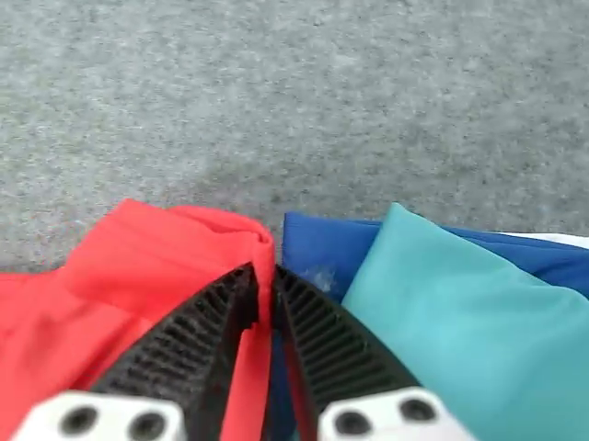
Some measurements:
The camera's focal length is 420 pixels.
depth of pixel (x=354, y=161) ... 23 cm.
distance from camera to pixel (x=384, y=174) ... 22 cm.
Distance (pixel (x=384, y=174), pixel (x=124, y=366)) ... 17 cm.
pixel (x=124, y=366) vs pixel (x=377, y=147) closest ... Pixel (x=124, y=366).
pixel (x=27, y=104) depth (from camera) ... 25 cm.
